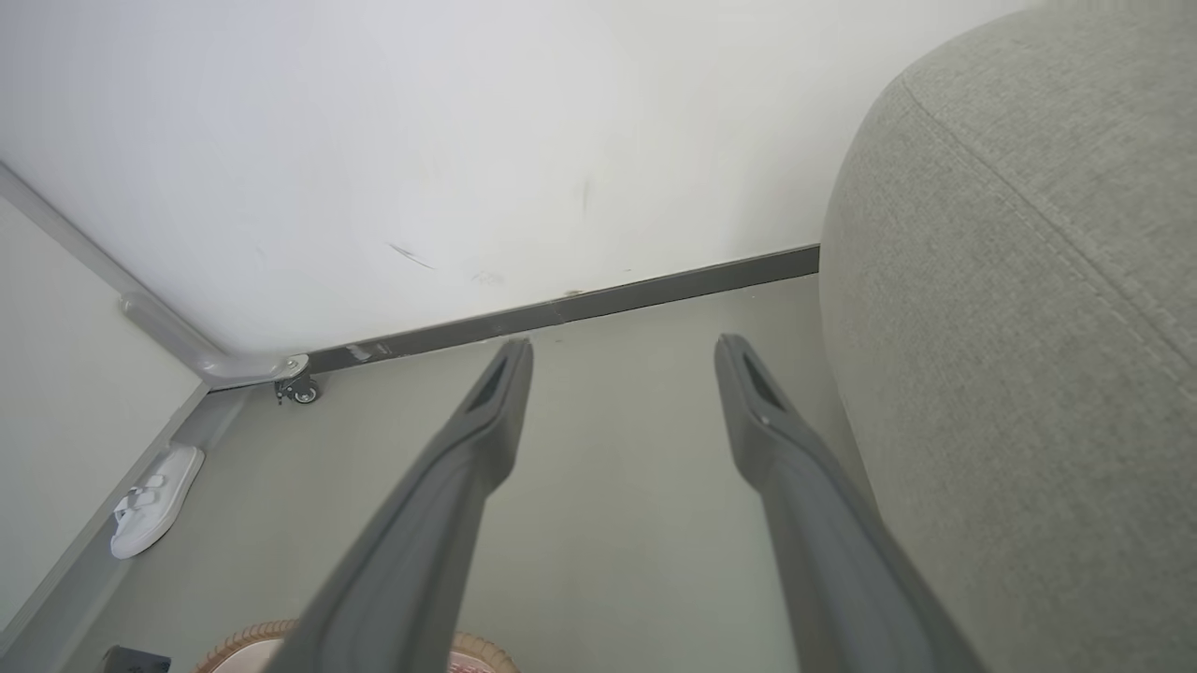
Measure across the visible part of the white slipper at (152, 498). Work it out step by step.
Real size ≈ 7.2 cm
Edges: (137, 485), (175, 518)
Size in pixels = sqrt((175 - 137)^2 + (518 - 485)^2) = 50 px
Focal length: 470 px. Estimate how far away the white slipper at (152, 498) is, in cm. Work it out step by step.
Distance = focal length * real size / size in pixels = 470 * 7.2 / 50 = 67.7 cm
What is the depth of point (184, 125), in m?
0.516
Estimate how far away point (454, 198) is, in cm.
56.9
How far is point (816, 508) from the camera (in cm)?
6.8
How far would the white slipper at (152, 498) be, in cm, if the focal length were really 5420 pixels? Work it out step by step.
Distance = focal length * real size / size in pixels = 5420 * 7.2 / 50 = 780.5 cm
